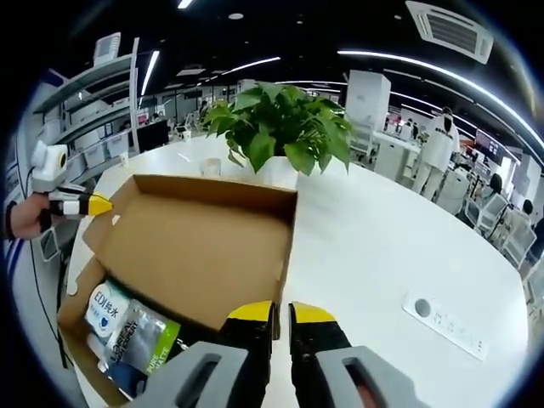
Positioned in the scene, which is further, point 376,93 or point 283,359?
point 376,93

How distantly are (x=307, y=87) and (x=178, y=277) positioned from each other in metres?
6.456

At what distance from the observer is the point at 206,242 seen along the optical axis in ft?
0.628

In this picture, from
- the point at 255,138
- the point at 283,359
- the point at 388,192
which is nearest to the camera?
the point at 283,359

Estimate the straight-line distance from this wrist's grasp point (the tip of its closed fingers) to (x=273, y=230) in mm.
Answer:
90

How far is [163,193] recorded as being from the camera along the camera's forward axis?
0.239 meters

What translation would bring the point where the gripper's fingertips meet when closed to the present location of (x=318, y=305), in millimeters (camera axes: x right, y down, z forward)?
(45, 75, 119)

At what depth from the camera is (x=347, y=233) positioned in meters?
0.391

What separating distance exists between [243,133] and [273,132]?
7.5cm

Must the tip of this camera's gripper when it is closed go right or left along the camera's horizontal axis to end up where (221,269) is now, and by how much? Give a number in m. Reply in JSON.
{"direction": "left", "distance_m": 0.072}

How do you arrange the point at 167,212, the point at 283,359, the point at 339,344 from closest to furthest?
the point at 339,344
the point at 283,359
the point at 167,212

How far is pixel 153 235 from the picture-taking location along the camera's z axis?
19.5cm

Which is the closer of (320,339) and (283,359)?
(320,339)

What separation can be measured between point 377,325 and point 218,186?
308 millimetres

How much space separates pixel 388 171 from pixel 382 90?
10.288 feet

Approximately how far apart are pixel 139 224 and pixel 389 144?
9.912 feet

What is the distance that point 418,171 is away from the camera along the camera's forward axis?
74.10 inches

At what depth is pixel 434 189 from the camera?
179.5 centimetres

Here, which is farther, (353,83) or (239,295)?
(353,83)

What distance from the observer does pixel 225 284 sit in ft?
0.528

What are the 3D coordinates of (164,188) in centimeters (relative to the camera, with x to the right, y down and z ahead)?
(-18.1, -4.9, 23.4)

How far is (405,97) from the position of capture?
3664 millimetres

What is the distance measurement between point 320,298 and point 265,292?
138mm

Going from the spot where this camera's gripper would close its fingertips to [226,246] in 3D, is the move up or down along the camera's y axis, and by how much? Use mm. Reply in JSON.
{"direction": "up", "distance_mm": 26}

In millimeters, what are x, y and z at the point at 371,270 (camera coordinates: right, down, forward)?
(173, 98, 304)

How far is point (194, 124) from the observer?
414.4 centimetres

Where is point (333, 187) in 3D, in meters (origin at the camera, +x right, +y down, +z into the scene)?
(0.175, -0.108, 0.577)
